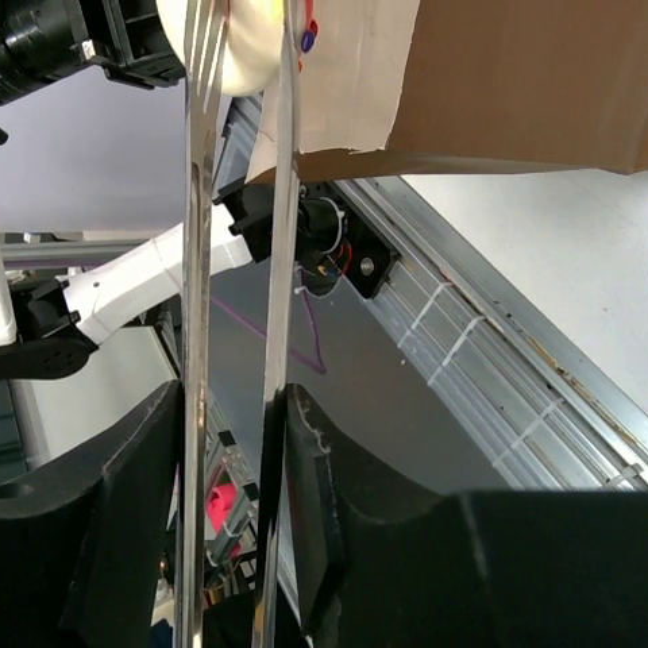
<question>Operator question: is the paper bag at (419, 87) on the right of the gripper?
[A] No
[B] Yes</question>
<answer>[B] Yes</answer>
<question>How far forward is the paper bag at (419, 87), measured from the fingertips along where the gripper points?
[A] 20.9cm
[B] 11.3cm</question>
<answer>[B] 11.3cm</answer>
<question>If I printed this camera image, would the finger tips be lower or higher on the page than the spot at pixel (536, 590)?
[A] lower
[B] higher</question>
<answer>[B] higher</answer>
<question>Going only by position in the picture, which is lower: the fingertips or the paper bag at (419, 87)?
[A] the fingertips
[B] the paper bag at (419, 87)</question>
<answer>[A] the fingertips</answer>
